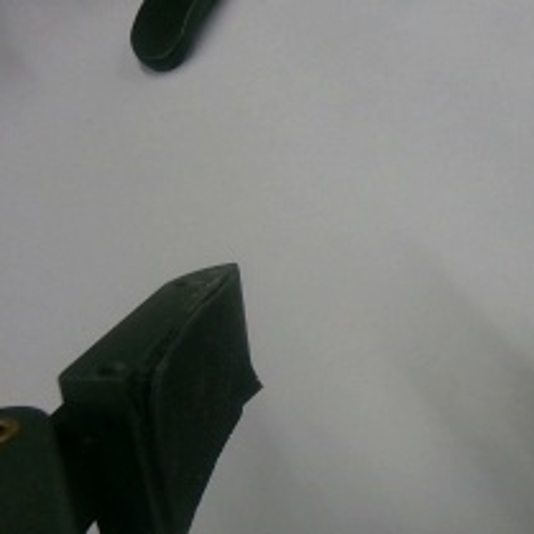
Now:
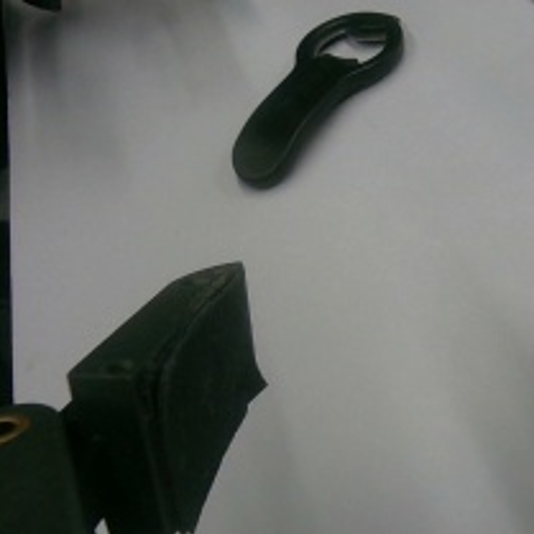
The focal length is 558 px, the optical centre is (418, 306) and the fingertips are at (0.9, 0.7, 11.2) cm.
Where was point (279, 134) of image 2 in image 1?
[176, 9]
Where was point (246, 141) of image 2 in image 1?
[144, 21]
